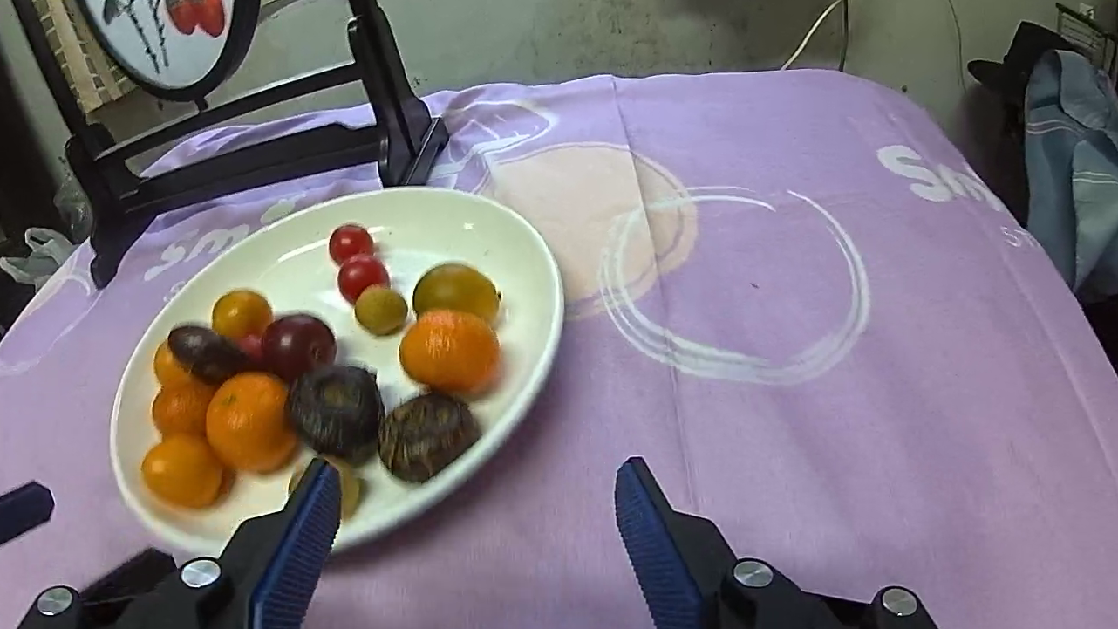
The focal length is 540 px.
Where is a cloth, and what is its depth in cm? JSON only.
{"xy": [837, 352], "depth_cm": 20.8}
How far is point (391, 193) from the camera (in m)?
0.347
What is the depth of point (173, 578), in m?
0.069
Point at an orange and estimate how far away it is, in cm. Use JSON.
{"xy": [450, 352], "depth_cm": 22.0}
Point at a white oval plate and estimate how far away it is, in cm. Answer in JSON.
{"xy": [421, 226], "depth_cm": 33.3}
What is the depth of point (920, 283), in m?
0.215
